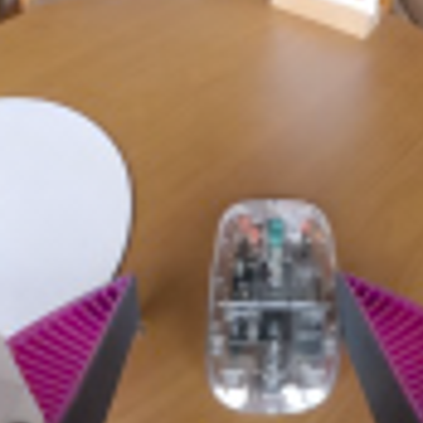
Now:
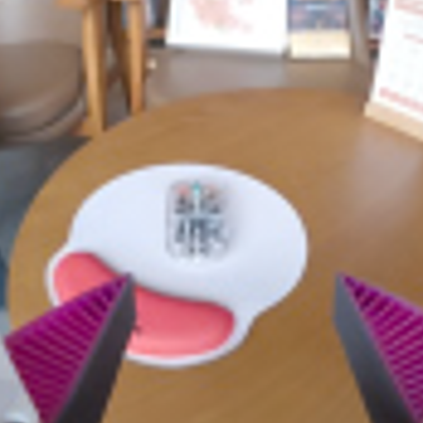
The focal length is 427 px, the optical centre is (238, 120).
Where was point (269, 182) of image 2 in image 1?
[102, 114]
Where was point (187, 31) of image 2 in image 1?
out of view
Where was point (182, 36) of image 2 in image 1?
out of view
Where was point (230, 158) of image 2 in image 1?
[60, 82]
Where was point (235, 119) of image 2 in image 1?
[85, 26]
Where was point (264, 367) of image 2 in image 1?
out of view
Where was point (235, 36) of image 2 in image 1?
out of view
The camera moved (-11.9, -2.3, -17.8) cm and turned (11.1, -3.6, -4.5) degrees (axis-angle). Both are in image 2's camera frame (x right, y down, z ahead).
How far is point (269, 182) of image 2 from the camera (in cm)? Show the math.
Match in image 1: (102, 114)
Lens distortion: too large to triangulate
Estimated depth: about 48.5 cm
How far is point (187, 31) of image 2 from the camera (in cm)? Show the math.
Match in image 1: out of view, so can't triangulate
Estimated depth: about 106.5 cm
